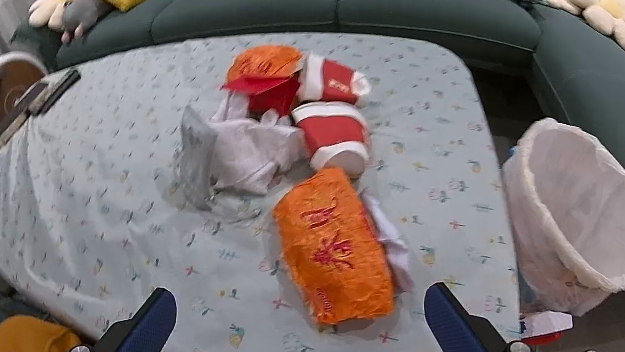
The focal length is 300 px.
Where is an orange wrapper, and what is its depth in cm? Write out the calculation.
Position in the image: (336, 248)
Edge pixels: (288, 272), (375, 232)
Apparent size = sqrt((375 - 288)^2 + (272 - 232)^2) = 96 px
True size: about 8.3 cm
Distance = focal length * true size / apparent size = 300 * 8.3 / 96 = 25.9 cm
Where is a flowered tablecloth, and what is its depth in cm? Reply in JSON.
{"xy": [99, 193], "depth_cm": 36.6}
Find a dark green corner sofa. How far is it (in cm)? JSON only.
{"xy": [346, 5], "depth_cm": 81.2}
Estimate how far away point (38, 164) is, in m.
0.436
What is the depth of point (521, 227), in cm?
27.6
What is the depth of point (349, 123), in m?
0.328
